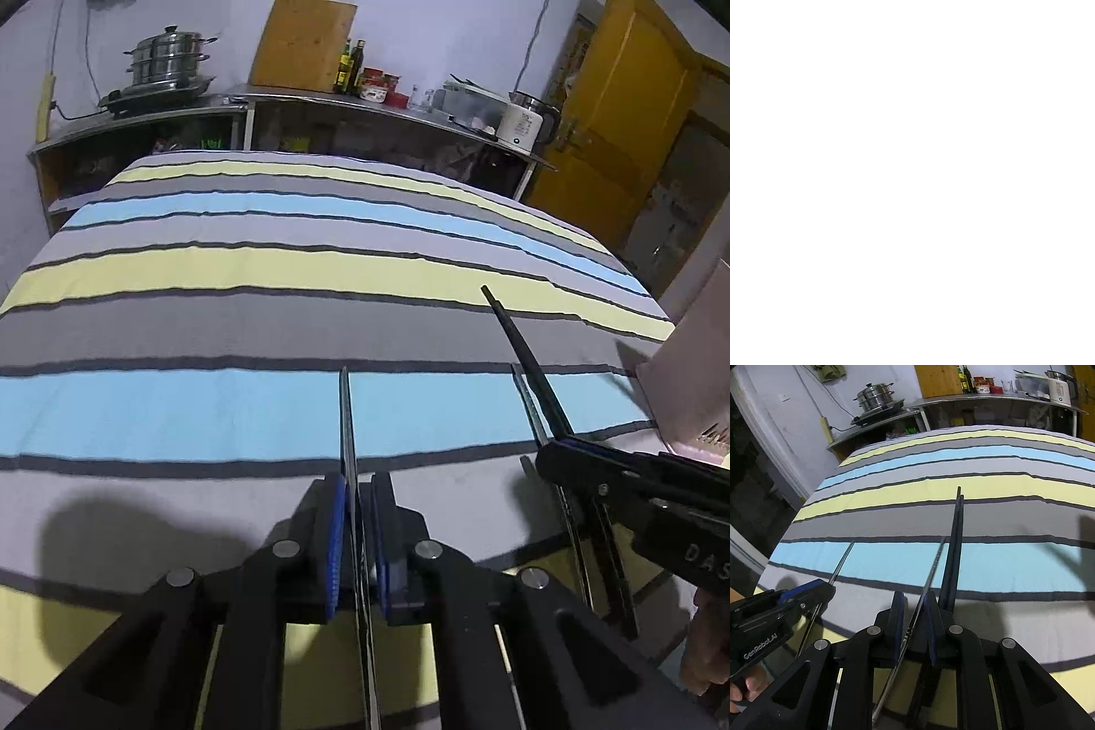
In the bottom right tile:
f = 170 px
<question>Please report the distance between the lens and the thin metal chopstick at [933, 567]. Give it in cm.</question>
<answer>That's 14.3 cm.</answer>
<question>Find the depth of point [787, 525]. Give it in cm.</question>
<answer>It's about 200.1 cm away.</answer>
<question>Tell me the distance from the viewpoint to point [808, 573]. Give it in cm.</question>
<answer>Looks like 19.5 cm.</answer>
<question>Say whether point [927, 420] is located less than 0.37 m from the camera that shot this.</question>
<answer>no</answer>
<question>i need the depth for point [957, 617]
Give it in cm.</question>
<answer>Close to 11.1 cm.</answer>
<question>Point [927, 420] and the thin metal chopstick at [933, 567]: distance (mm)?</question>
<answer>Somewhere around 1064 mm.</answer>
